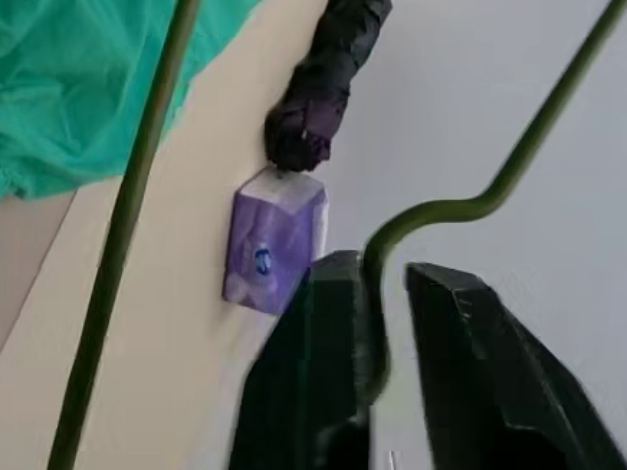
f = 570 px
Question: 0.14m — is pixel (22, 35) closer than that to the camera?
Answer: No.

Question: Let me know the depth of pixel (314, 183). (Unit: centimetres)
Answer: 56.4

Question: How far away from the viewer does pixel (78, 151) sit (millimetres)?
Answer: 242

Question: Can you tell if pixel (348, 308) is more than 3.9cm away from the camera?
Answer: Yes.

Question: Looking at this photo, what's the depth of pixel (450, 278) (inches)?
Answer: 3.4

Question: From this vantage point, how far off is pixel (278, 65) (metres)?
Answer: 0.521

